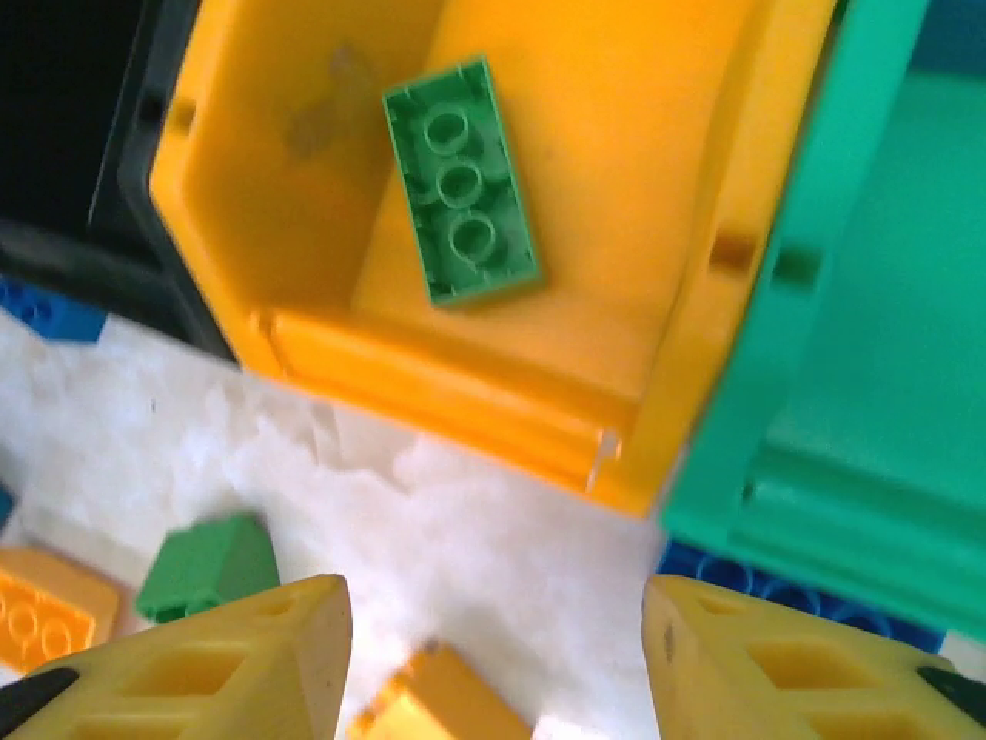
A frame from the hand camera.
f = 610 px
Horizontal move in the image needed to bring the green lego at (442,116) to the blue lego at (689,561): right.
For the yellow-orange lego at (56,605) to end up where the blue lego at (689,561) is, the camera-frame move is 8.0 inches to the right, 1.2 inches up and 1.9 inches back.
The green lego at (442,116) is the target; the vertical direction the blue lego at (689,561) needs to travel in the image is up.
